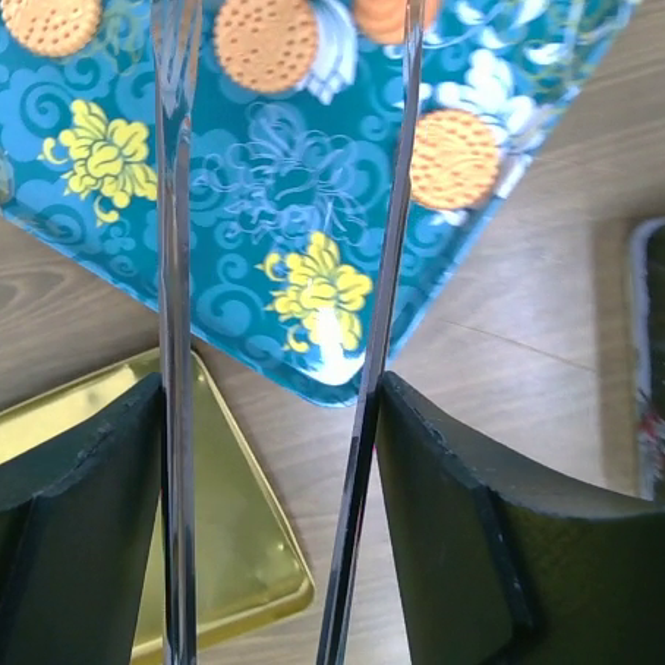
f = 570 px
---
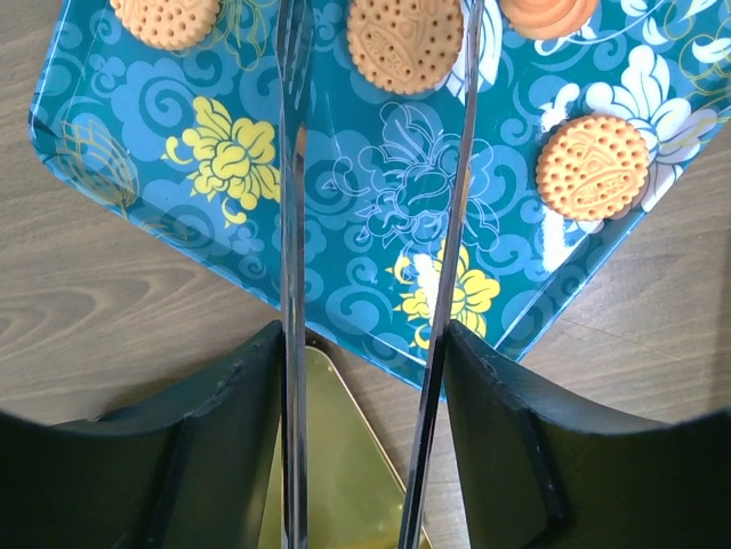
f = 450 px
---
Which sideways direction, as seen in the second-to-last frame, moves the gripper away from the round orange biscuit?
left
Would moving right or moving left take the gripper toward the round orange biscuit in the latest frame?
left
